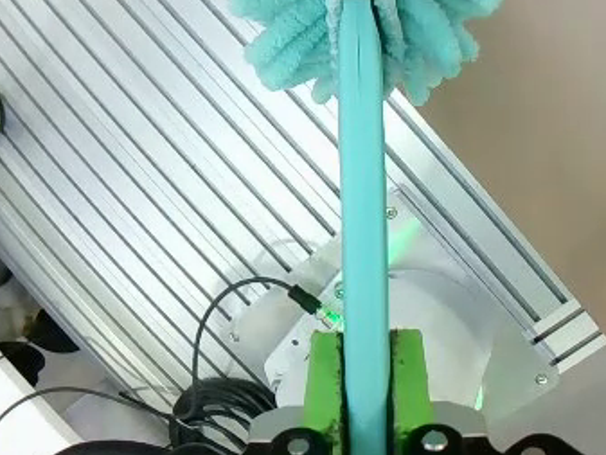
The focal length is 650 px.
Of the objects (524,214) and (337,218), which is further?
(337,218)

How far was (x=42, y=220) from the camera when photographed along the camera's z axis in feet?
2.205

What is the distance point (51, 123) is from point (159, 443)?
1.276 feet

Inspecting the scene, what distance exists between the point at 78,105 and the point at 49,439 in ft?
1.208

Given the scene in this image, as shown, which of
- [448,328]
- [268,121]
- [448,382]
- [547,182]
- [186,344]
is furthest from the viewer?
[186,344]

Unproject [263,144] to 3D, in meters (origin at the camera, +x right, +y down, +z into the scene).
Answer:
(-0.035, -0.072, 0.561)

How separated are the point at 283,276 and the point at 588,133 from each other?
32.8 centimetres

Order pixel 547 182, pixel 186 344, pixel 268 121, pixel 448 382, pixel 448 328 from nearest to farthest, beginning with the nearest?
pixel 547 182 < pixel 448 382 < pixel 448 328 < pixel 268 121 < pixel 186 344

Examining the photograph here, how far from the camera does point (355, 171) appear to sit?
0.416ft

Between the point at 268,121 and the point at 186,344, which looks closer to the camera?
the point at 268,121

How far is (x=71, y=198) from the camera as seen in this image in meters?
0.648

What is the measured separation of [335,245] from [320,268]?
2.7cm

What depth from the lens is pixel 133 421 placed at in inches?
29.04

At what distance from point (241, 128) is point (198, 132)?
0.141 feet

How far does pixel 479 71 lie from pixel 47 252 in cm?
52.5

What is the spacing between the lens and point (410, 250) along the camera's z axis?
21.44 inches

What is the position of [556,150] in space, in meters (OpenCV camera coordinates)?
(0.147, -0.044, 0.355)

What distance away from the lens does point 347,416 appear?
123mm

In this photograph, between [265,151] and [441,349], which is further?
[265,151]

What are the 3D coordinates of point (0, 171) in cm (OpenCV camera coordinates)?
(-33.6, -5.7, 66.7)

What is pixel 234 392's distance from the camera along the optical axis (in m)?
0.666

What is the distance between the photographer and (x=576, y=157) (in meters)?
0.352

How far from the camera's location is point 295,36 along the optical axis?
0.462 ft
